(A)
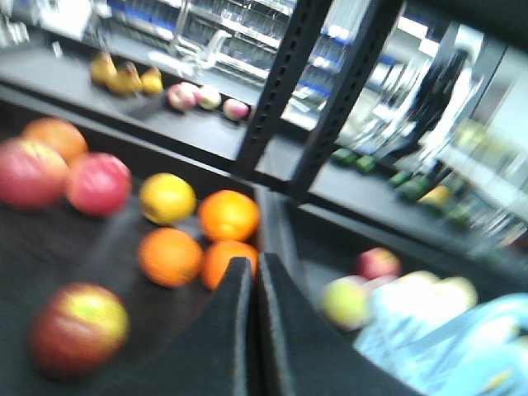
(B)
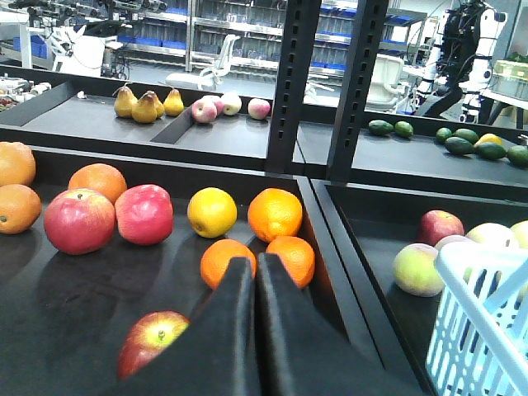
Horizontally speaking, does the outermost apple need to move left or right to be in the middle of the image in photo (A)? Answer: Right.
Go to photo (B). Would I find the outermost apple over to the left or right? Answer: Left.
